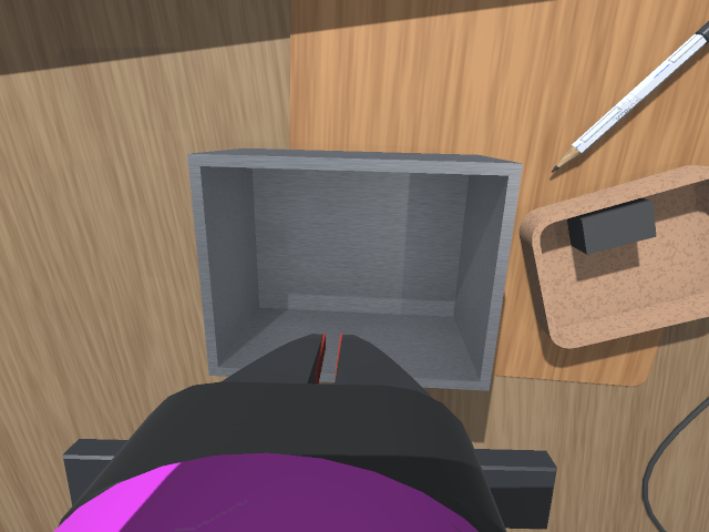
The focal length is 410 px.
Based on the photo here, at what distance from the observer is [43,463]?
0.354m

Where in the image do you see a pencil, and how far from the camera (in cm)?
(637, 94), 23.2 cm

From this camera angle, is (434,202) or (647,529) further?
(647,529)

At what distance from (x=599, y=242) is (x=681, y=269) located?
74 millimetres

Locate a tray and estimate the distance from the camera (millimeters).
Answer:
(625, 273), 269 millimeters

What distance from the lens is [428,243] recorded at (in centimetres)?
27.0

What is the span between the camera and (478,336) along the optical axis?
21.8cm

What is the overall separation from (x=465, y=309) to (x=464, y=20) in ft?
0.553

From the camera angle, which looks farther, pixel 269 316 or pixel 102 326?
pixel 102 326

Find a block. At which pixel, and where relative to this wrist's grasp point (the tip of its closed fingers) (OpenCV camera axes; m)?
(613,226), offset (0.161, -0.052, 0.083)

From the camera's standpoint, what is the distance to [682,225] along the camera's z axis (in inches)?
10.14

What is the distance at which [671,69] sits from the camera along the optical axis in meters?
0.227

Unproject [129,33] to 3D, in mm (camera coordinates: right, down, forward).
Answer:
(-137, -141, 245)

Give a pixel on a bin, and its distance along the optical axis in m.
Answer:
(355,256), 0.276 m

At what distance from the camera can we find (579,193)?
258 millimetres

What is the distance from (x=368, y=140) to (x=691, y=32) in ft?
0.624

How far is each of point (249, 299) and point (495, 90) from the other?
0.201 m

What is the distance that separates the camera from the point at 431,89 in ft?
0.801

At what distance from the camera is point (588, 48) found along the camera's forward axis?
0.233m

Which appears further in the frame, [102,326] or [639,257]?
[102,326]

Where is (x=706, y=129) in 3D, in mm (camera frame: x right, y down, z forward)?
(211, -82, 242)
